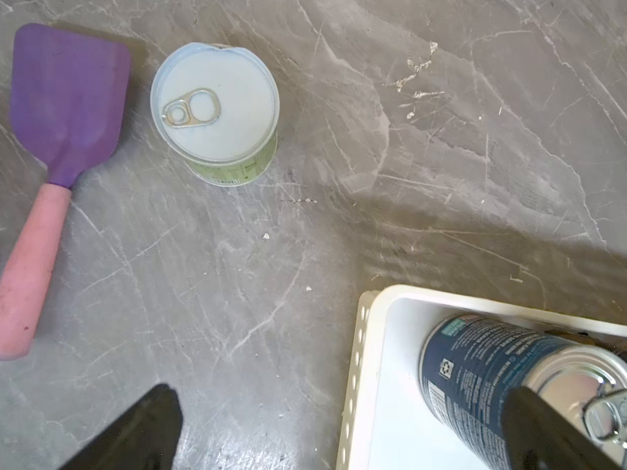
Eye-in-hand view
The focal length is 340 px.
> Determine if the end effector, advanced 42 mm along its pointing direction, would still be short of the basket at (394, 456). Yes or no?
Yes
> Straight-line distance, gripper fingertips to the green-labelled can at (215, 111) (mm)?
I'd put it at 175 mm.
> To center the basket at (394, 456) on the gripper's axis, what sideways and vertical motion is required (mm)?
45 mm to the right and 185 mm down to line up with the basket at (394, 456).
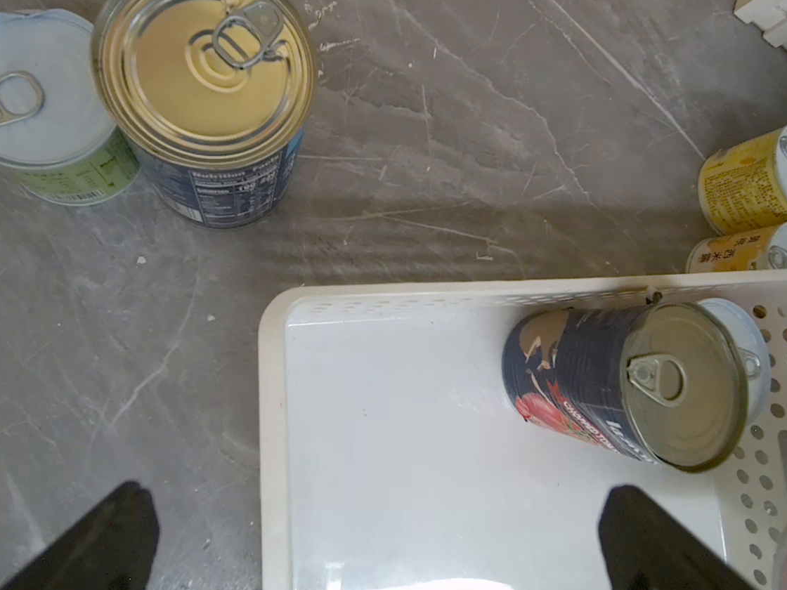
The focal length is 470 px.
> Determine if the end effector, advanced 200 mm along its pointing direction, would still be short of the green short can at (22, 105). Yes or no?
No
> To center the green short can at (22, 105) on the gripper's axis, what sideways and vertical motion is required (mm)?
158 mm to the left and 44 mm up to line up with the green short can at (22, 105).
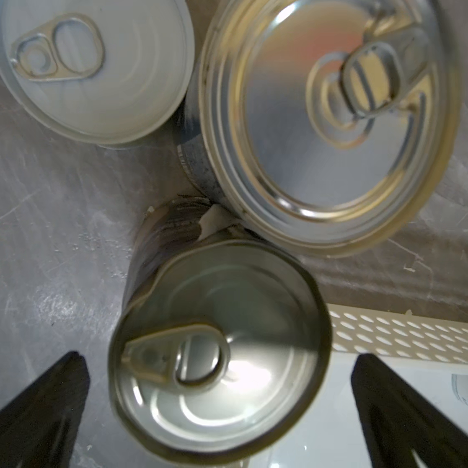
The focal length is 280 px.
> Determine if the end effector, advanced 10 mm along its pointing direction, would still be short of the wide can at (328, 114). Yes or no?
Yes
> To center the narrow can at (224, 314) on the gripper's axis, what sideways and vertical motion is required (mm)?
3 mm to the right and 20 mm up to line up with the narrow can at (224, 314).
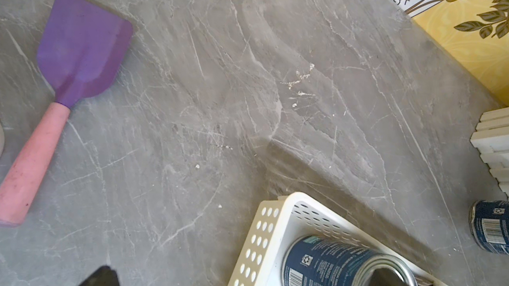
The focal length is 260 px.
> Determine if the end effector, advanced 200 mm along its pointing direction, would still be short of the pink handle at (30, 164). Yes or no?
No
